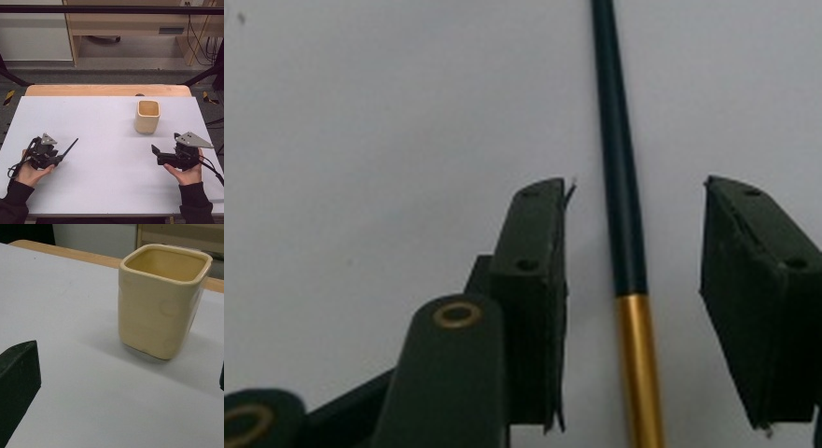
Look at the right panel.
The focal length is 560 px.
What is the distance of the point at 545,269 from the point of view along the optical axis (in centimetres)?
7.6

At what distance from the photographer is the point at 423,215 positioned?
14.0 cm

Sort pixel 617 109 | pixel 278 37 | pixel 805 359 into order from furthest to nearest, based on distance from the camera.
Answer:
1. pixel 278 37
2. pixel 617 109
3. pixel 805 359

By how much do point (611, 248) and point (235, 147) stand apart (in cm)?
10.1

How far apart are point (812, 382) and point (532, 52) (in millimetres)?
108

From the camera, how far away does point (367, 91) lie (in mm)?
152

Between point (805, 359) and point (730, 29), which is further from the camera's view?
point (730, 29)

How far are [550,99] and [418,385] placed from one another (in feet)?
0.322

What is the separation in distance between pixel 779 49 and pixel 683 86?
1.10 inches

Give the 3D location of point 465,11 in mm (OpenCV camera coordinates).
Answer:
(-16, -59, 155)

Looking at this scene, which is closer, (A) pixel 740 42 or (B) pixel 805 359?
(B) pixel 805 359

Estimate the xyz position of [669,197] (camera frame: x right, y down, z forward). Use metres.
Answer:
(0.035, -0.007, 0.133)

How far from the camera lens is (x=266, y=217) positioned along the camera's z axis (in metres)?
0.145

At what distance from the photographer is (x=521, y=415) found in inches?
3.13

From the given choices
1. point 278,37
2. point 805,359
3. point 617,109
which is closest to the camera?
point 805,359

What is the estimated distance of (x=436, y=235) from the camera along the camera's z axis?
0.138m

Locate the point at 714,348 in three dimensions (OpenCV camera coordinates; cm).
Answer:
(4.3, 2.8, 12.3)

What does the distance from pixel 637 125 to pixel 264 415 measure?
105mm

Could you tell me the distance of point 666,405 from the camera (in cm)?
12.1

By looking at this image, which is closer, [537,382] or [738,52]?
[537,382]

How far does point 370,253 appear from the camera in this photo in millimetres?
139

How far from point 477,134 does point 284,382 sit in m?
0.073

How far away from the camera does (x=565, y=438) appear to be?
0.401 feet
